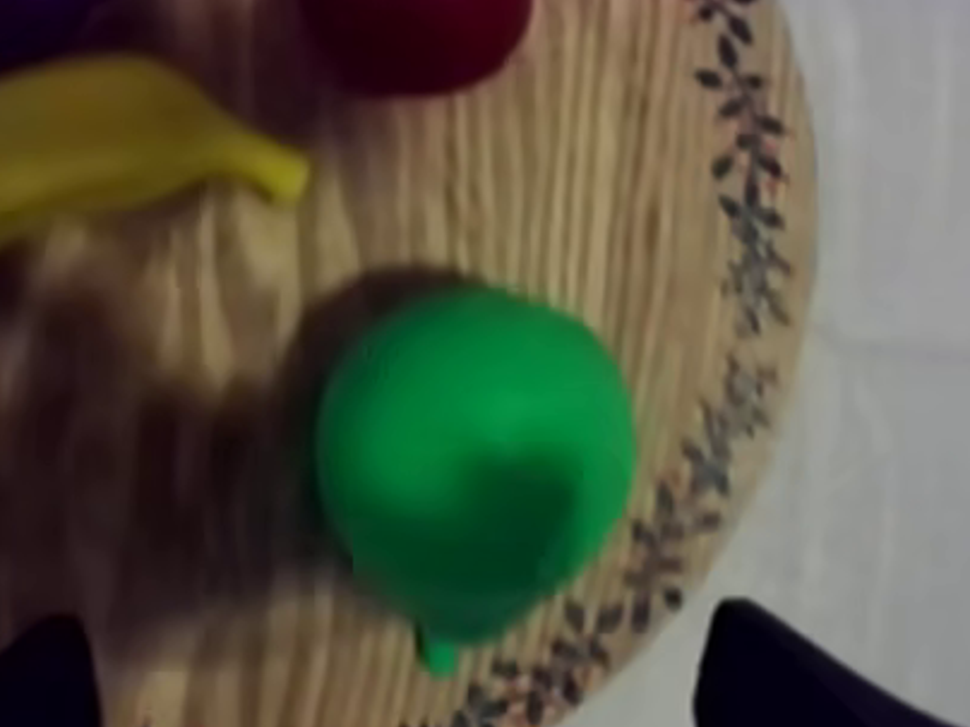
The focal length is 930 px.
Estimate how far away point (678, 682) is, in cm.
27.8
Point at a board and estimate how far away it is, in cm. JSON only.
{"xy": [656, 195], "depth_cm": 23.5}
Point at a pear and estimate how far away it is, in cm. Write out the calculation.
Position in the image: (474, 461)
Opposite edges: (344, 550), (606, 351)
Span in the image = √((606 − 344)² + (550 − 351)²) = 329 px
Physical span ≈ 6.9 cm
Distance = focal length × physical span / span in the image = 930 × 6.9 / 329 = 19.5 cm
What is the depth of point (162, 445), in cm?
22.1
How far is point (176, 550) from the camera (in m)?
0.226
